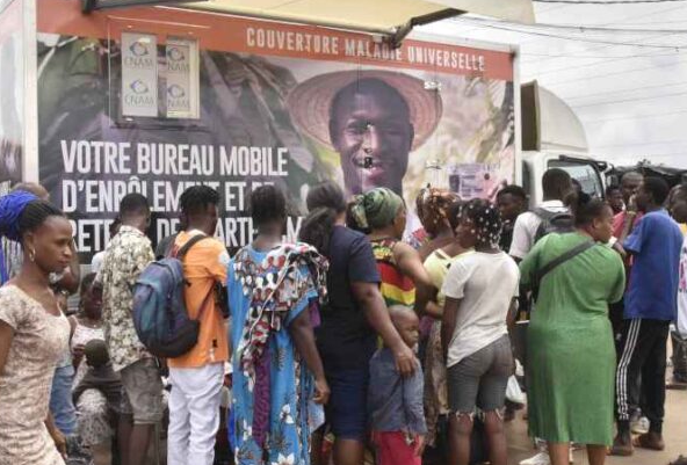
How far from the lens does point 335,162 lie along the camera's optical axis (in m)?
6.57

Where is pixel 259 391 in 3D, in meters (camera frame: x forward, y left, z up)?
(4.15, 0.41, -0.77)

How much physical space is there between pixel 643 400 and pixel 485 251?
2.42m

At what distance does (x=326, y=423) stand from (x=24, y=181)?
241cm

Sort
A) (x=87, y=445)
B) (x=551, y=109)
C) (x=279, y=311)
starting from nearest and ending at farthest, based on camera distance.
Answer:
(x=279, y=311) → (x=87, y=445) → (x=551, y=109)

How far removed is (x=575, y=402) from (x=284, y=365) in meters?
1.65

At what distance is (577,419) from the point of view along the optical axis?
4.66 m

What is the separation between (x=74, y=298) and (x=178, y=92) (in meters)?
1.56

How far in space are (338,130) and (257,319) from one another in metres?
2.83

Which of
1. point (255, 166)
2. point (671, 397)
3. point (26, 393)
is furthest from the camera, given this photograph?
point (671, 397)

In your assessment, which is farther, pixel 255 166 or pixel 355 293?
pixel 255 166

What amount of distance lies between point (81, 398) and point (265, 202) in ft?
6.63

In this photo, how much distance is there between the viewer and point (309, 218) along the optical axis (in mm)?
4220

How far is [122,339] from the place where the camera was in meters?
4.85

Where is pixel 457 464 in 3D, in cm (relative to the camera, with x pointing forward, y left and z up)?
(446, -59, -120)

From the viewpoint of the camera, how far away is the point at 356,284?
4.11 m

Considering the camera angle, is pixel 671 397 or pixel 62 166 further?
pixel 671 397

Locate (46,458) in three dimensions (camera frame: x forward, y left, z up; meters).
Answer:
(2.79, 0.97, -0.74)

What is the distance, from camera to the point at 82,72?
5.50 m

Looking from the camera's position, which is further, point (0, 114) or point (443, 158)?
point (443, 158)

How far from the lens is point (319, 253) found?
4186 mm

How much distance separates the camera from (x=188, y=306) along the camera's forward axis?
15.1 feet

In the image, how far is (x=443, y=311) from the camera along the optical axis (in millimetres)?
4468
